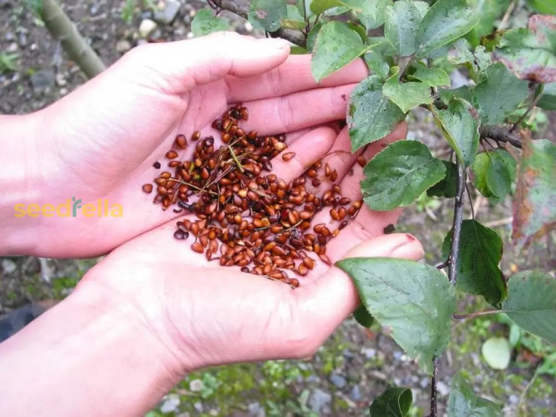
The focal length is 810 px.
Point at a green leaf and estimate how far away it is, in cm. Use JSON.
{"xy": [407, 303], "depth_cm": 31.8}
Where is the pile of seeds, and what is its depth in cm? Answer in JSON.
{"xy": [251, 200], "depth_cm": 45.2}
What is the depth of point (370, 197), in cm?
37.3
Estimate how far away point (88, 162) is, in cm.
42.3
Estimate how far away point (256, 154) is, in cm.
45.4
